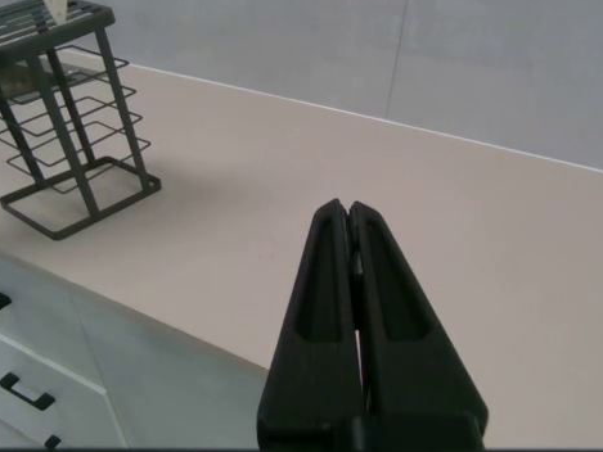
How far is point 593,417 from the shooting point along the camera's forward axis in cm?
30.9

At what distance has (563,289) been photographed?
40.4 centimetres

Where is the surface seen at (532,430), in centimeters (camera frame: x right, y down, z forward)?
(17.2, 15.2, 30.2)

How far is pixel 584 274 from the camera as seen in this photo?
0.420 meters

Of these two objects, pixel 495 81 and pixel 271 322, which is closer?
pixel 271 322

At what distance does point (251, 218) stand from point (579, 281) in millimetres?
348

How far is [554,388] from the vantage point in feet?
1.073

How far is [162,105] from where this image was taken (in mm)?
670

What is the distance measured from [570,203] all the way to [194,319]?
0.467 metres

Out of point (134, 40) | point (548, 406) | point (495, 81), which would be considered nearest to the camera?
point (548, 406)

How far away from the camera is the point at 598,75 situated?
0.588 metres

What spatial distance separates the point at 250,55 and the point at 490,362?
0.718 meters

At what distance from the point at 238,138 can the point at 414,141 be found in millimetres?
255

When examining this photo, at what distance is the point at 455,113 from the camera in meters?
0.725

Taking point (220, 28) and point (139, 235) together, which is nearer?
point (139, 235)

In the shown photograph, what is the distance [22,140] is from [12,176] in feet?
0.155

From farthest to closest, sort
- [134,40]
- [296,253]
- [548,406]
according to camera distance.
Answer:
[134,40], [296,253], [548,406]

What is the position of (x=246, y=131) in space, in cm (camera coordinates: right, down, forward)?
(-8.1, -13.8, 61.4)

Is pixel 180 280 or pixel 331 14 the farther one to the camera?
pixel 331 14

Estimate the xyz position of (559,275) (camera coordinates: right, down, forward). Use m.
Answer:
(0.265, 0.051, 0.417)

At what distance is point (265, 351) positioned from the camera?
1.148 feet

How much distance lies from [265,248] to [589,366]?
31.0cm

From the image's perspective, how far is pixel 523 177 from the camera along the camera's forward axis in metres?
0.549
